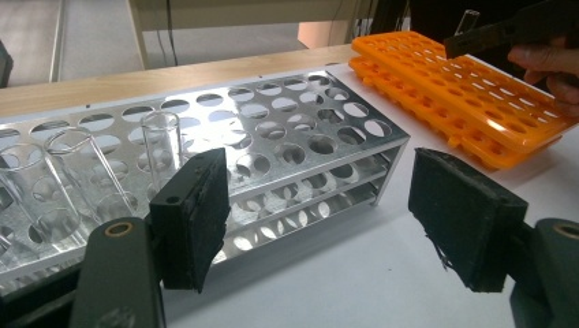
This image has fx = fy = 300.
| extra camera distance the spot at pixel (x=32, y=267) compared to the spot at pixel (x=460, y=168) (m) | 0.032 |
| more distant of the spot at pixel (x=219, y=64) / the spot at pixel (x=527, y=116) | spot at pixel (x=219, y=64) |
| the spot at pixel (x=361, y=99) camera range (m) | 0.230 |
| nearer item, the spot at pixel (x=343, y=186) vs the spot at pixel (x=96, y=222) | spot at pixel (x=96, y=222) |
